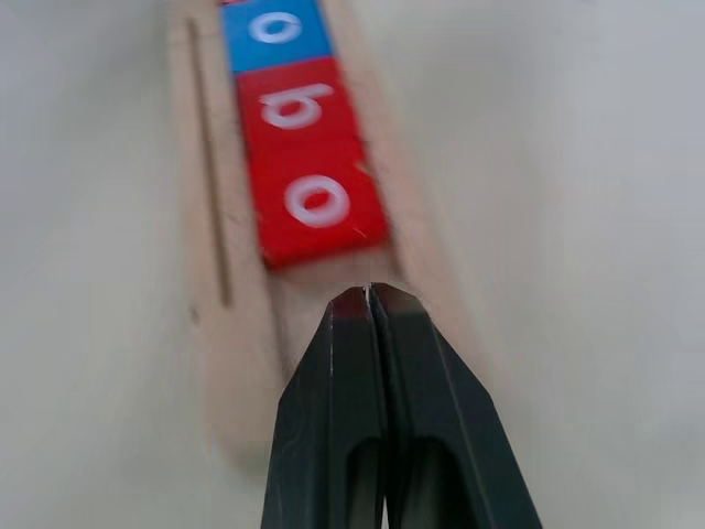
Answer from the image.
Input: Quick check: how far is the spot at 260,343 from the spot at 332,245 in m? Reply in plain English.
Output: Roughly 0.029 m.
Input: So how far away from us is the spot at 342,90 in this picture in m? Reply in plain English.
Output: 0.126 m.
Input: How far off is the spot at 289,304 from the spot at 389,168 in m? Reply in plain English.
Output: Roughly 0.046 m in a straight line.
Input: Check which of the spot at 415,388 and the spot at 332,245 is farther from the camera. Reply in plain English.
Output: The spot at 332,245 is the farther one.
